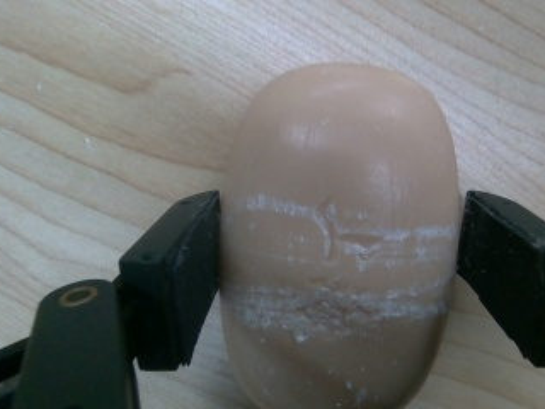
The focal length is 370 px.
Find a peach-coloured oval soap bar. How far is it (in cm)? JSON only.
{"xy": [341, 200], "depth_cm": 7.1}
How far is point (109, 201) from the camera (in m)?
0.106
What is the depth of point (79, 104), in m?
0.103
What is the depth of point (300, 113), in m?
0.074
